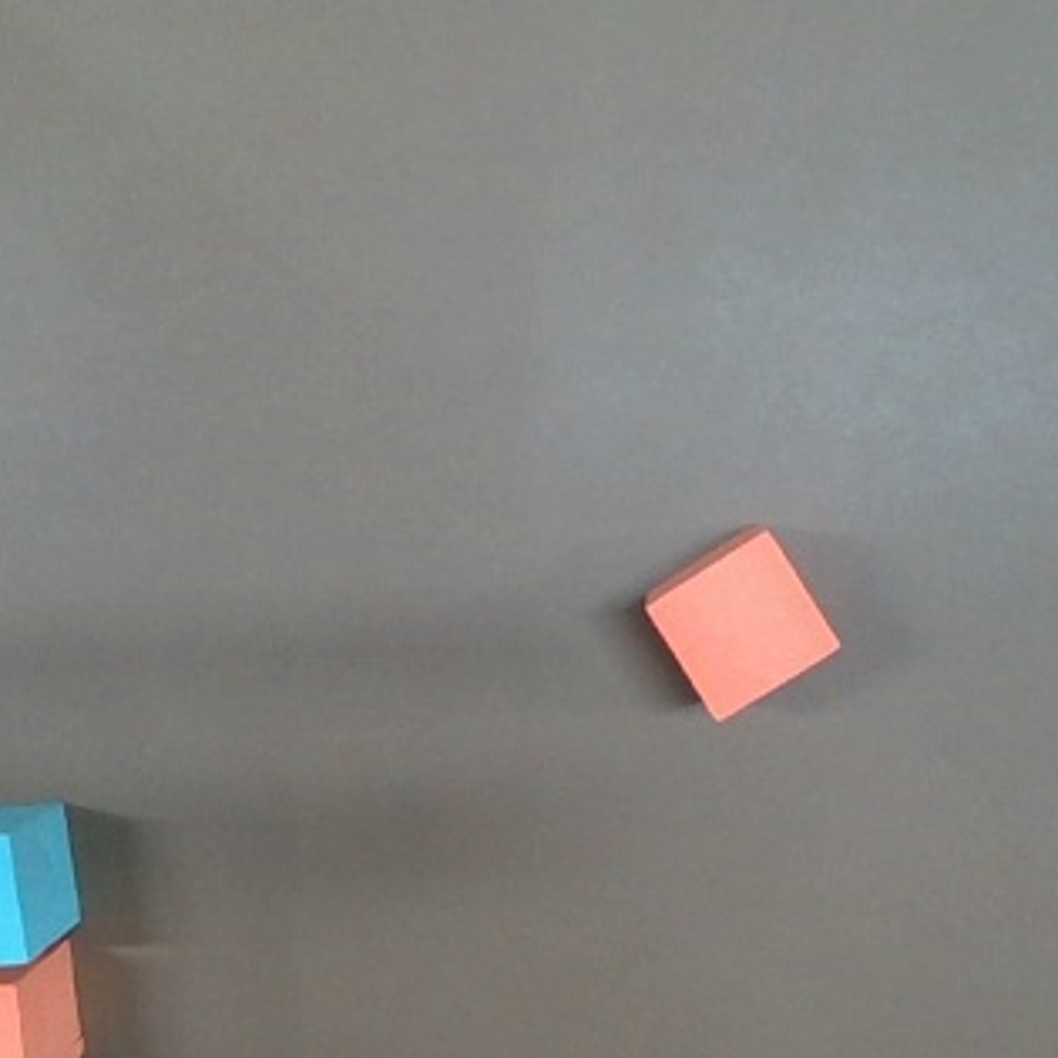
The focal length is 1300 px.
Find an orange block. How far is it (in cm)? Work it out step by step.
Position in the image: (740, 619)
Edge pixels: (701, 558), (779, 683)
Apparent size = √((779 − 701)² + (683 − 558)²) = 147 px
True size ≈ 6.3 cm
Depth = focal length × true size / apparent size = 1300 × 6.3 / 147 = 55.7 cm
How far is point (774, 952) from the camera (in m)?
0.629
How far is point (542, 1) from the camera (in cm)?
58.1
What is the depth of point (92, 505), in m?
0.619
